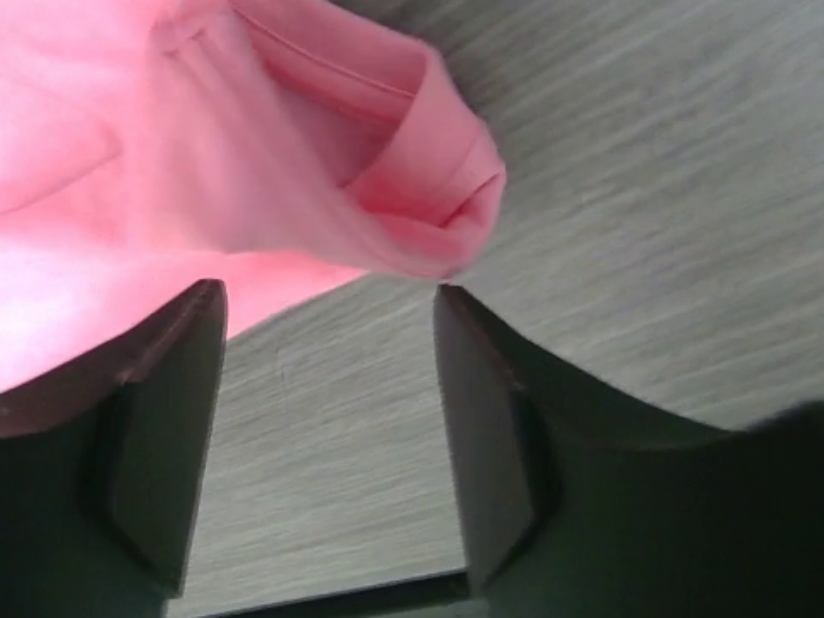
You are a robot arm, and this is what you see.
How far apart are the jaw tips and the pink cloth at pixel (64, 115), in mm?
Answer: 90
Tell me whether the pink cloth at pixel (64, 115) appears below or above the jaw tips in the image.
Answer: above
